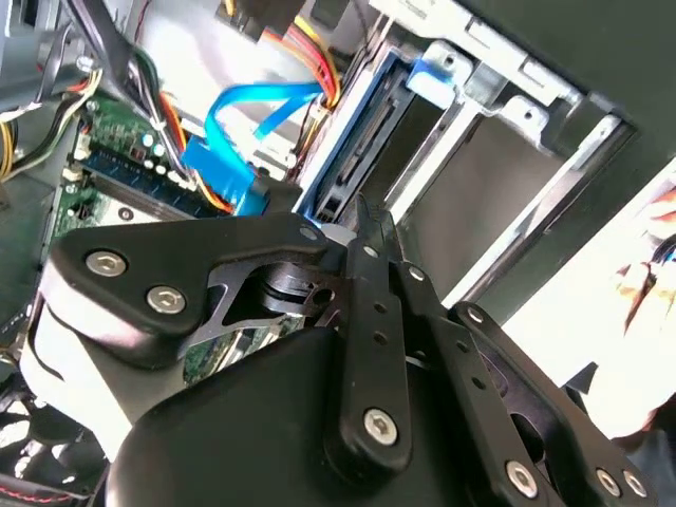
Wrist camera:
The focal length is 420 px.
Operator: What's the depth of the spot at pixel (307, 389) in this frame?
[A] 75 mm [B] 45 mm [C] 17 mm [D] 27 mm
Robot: A
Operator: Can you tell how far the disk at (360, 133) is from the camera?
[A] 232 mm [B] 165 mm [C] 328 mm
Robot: B
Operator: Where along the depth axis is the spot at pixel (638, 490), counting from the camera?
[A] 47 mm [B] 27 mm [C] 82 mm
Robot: C
